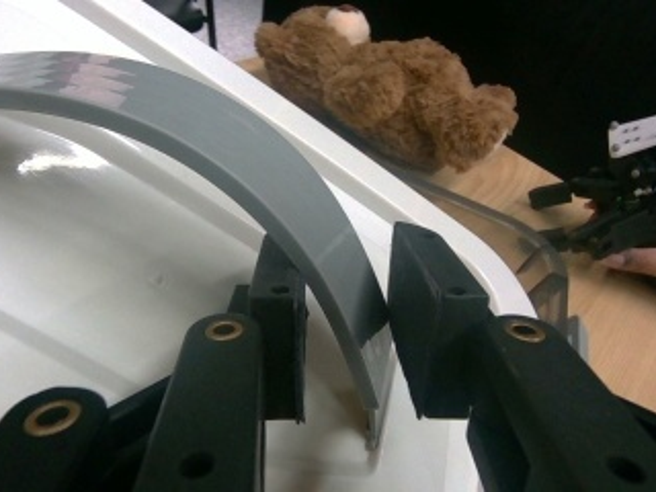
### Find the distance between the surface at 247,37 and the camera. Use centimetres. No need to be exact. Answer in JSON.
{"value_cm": 199}

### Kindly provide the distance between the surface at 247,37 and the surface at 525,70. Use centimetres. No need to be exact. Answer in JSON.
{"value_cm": 154}

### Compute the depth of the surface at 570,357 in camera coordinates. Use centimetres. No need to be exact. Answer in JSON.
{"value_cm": 7}

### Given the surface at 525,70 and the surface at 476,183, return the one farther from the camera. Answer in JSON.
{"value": "surface at 525,70"}

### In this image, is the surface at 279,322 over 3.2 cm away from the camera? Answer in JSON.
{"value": true}

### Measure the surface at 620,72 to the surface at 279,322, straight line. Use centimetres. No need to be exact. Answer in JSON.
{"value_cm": 84}

